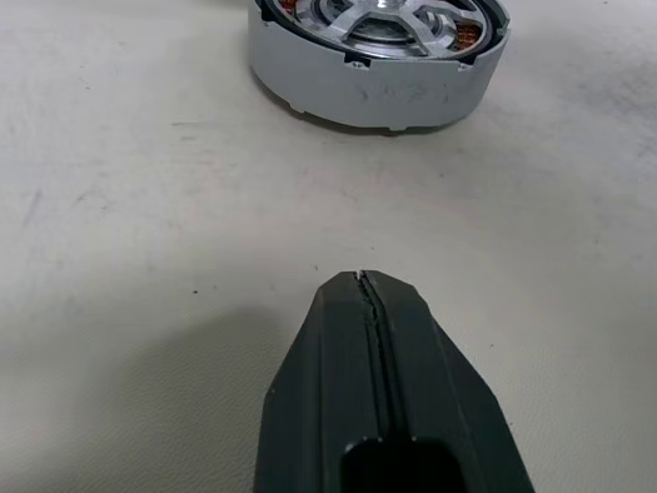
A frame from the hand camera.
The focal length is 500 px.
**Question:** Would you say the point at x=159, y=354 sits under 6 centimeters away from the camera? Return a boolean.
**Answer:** False

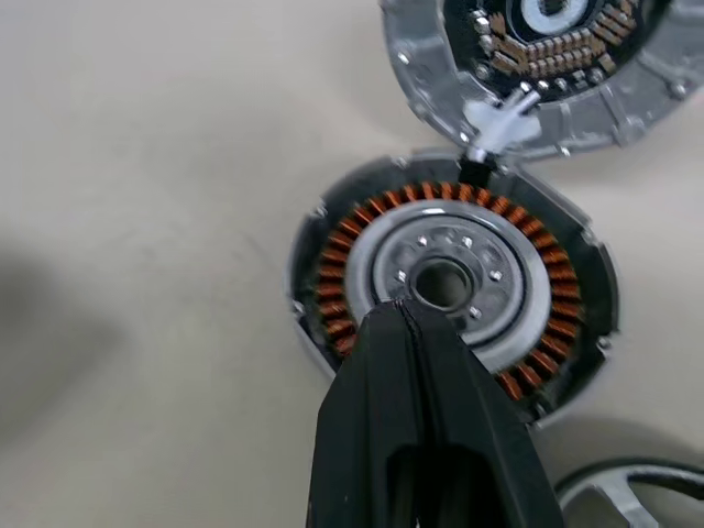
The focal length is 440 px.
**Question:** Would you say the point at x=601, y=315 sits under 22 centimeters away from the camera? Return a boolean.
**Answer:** True

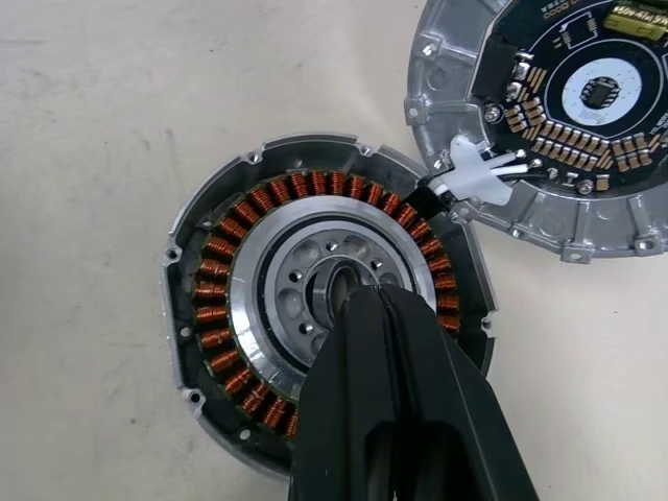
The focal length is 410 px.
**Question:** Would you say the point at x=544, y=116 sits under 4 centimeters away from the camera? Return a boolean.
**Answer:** False

